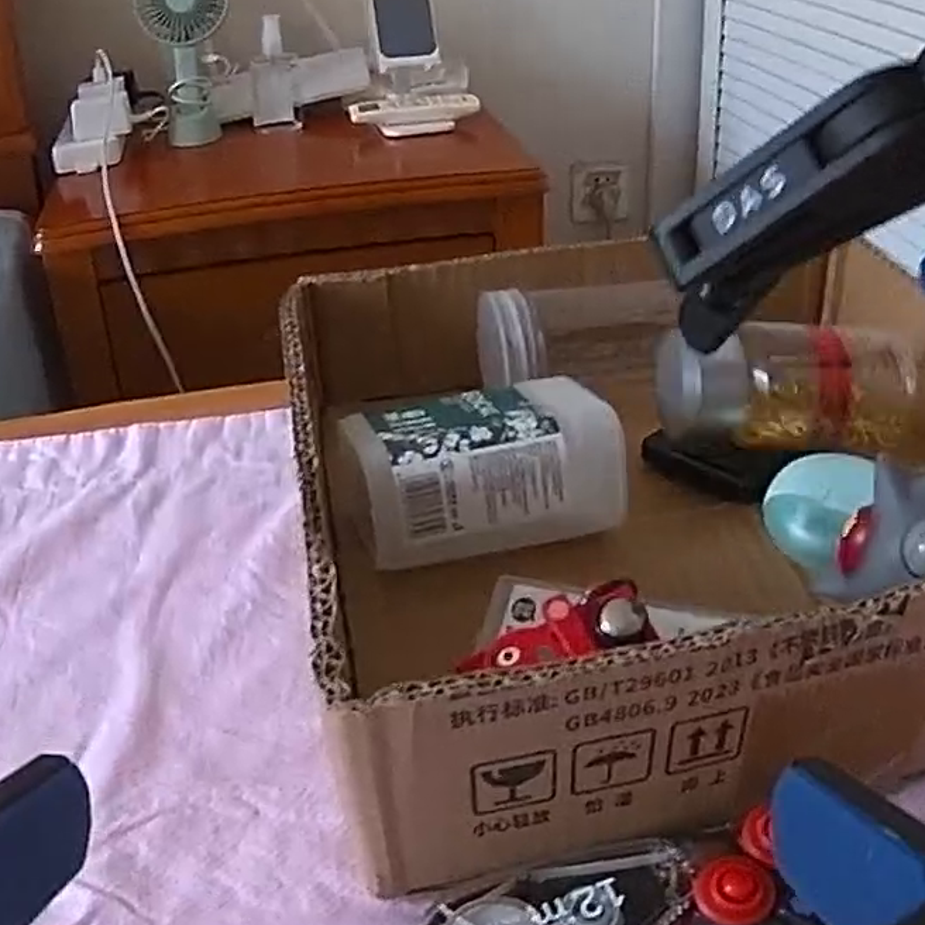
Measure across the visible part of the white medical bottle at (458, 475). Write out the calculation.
True size ≈ 8.4 cm
Edges: (363, 491), (625, 449)
Apparent size = √((625 − 363)² + (491 − 449)²) = 265 px
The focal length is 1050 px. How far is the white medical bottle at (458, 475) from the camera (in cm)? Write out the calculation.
Depth = focal length × true size ÷ apparent size = 1050 × 8.4 ÷ 265 = 33.3 cm
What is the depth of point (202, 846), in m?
0.28
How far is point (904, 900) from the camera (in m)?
0.10
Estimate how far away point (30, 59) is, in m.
1.09
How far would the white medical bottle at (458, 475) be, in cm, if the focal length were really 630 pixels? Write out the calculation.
Depth = focal length × true size ÷ apparent size = 630 × 8.4 ÷ 265 = 20.0 cm
